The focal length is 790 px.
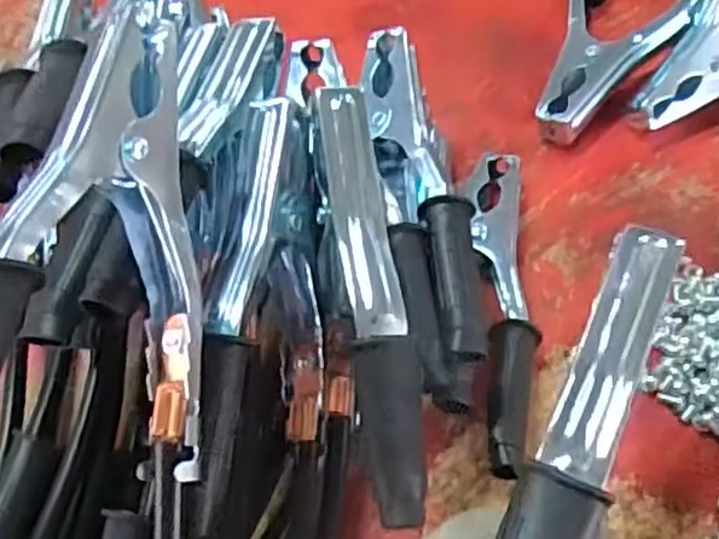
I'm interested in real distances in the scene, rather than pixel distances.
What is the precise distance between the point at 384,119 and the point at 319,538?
0.549ft

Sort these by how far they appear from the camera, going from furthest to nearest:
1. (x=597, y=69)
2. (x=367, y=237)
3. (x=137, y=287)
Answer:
(x=597, y=69) > (x=367, y=237) > (x=137, y=287)

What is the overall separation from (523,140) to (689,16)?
10.1 centimetres

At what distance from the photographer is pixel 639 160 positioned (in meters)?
0.388

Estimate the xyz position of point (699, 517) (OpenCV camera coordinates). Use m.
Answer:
(0.134, 0.098, 0.310)

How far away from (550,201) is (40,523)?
26.0 cm

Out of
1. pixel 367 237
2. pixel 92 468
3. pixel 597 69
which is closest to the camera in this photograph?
pixel 367 237

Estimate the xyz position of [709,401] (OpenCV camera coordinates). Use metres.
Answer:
(0.144, 0.054, 0.322)

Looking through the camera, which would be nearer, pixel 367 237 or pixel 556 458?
pixel 556 458

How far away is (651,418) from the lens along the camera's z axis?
32.6cm

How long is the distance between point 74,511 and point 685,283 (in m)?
0.271

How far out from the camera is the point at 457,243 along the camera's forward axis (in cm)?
29.4

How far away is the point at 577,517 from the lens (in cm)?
18.8

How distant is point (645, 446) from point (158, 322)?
205 millimetres

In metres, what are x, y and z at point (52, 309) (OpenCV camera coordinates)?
(-0.102, 0.013, 0.261)

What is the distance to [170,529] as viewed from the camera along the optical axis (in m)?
0.229

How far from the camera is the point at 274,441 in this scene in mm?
296

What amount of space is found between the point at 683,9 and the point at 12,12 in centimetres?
37.1

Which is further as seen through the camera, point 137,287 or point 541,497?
point 137,287

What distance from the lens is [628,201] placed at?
37.7 centimetres

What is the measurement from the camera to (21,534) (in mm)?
284

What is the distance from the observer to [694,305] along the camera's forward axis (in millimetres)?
343
